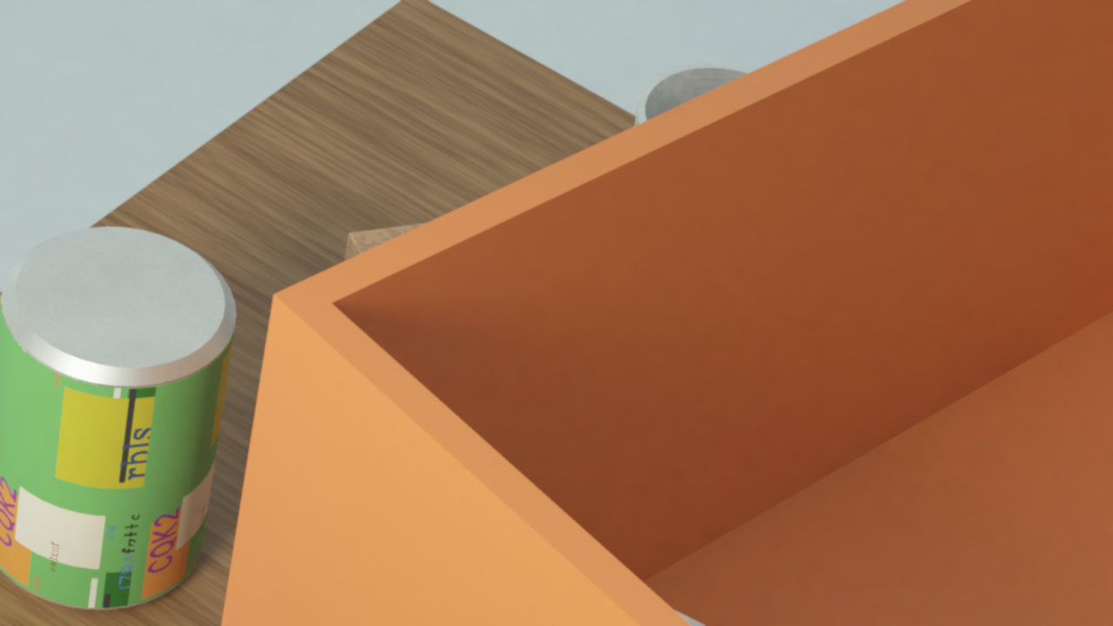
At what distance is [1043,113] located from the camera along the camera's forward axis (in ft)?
3.926

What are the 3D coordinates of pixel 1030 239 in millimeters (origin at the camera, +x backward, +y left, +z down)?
(-1253, -171, -26)

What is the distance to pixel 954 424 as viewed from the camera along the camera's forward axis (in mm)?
1284

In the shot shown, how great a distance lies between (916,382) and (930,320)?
32 millimetres

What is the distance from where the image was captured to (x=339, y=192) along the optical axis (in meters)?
1.325

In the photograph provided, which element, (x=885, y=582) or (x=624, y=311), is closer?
(x=624, y=311)

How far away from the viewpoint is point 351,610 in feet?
3.212

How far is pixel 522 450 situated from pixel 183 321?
0.115 m

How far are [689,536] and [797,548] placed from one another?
44mm

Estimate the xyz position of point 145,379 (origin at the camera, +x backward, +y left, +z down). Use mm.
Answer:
(-1077, 127, 21)

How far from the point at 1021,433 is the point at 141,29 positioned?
5.141 ft

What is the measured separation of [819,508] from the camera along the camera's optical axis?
1.239 m

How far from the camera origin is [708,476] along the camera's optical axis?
1183 millimetres

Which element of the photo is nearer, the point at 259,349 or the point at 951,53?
the point at 951,53

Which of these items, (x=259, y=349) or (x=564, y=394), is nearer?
(x=564, y=394)

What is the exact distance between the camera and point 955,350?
1.265 meters

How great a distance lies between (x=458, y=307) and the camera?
0.999m

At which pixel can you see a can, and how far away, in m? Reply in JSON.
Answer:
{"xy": [109, 414], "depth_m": 1.082}
